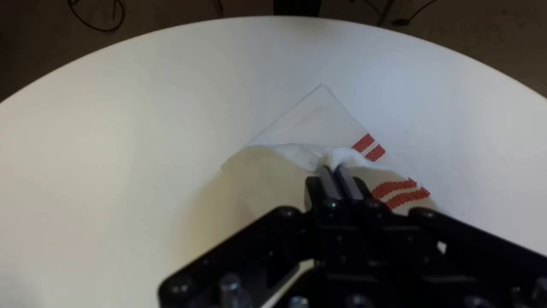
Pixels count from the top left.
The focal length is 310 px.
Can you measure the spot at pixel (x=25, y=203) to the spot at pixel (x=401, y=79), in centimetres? 38.7 cm.
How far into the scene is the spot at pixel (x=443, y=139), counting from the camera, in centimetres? 30.1 cm.
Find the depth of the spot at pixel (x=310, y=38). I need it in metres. 0.320 m.
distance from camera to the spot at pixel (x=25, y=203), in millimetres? 306 mm.
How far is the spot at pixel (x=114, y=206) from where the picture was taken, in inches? 12.0 in.
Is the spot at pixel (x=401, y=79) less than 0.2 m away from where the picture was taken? No.
